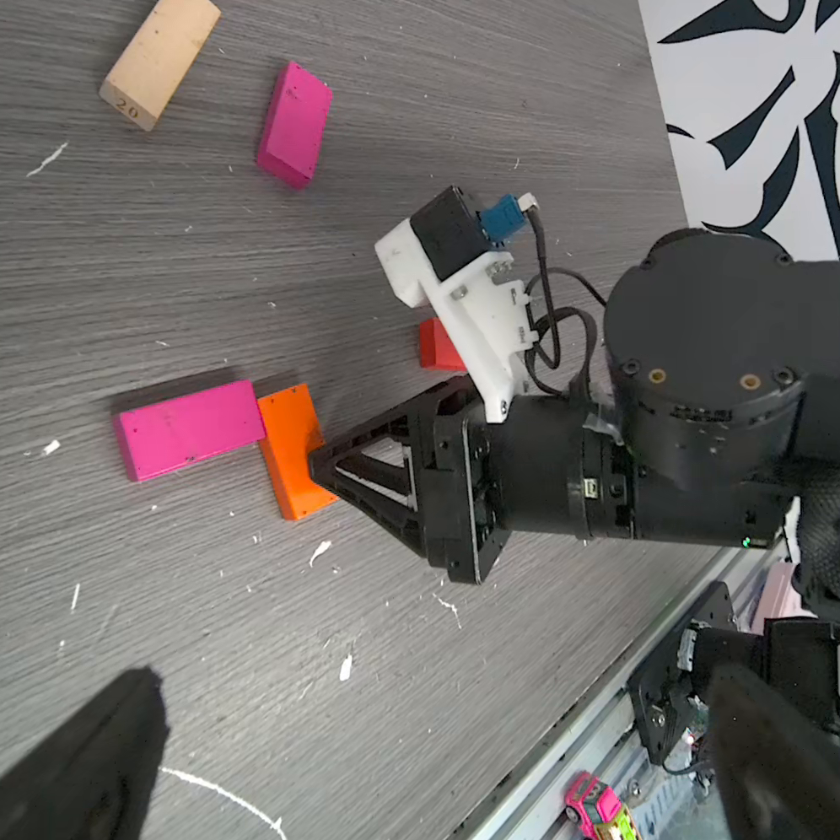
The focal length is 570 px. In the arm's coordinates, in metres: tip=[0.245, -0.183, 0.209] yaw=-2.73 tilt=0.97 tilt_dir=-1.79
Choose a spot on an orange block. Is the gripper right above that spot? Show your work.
Orange block: pixel (291, 439)
Where the gripper would land: (119, 610)
Offset right in the image ≈ 0.066 m
Offset up in the image ≈ 0.073 m
Image right, in the arm's axes = (cos(yaw), sin(yaw)) = (cos(-2.73), sin(-2.73)) = (-0.916, -0.400)
Image up, in the arm's axes = (-sin(yaw), cos(yaw)) = (0.400, -0.916)
Move = offset right · image right + offset up · image up = 0.066 · (-0.916, -0.400) + 0.073 · (0.400, -0.916) = (-0.031, -0.093) m
New position = tip + move = (0.245, -0.183) + (-0.031, -0.093) = (0.214, -0.276) m
Length of the move = √((-0.031)² + (-0.093)²) = 0.098 m
Lined up (within 0.02 m)? 0.098 ≥ 0.02, so no
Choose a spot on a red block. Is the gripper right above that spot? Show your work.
Red block: pixel (432, 355)
Where the gripper would land: (119, 610)
Offset right in the image ≈ 0.163 m
Offset up in the image ≈ 0.135 m
Image right, in the arm's axes = (cos(yaw), sin(yaw)) = (cos(-2.73), sin(-2.73)) = (-0.916, -0.400)
Image up, in the arm's axes = (-sin(yaw), cos(yaw)) = (0.400, -0.916)
Move = offset right · image right + offset up · image up = 0.163 · (-0.916, -0.400) + 0.135 · (0.400, -0.916) = (-0.095, -0.189) m
New position = tip + move = (0.245, -0.183) + (-0.095, -0.189) = (0.150, -0.372) m
Length of the move = √((-0.095)² + (-0.189)²) = 0.212 m
Lined up (within 0.02 m)? 0.212 ≥ 0.02, so no
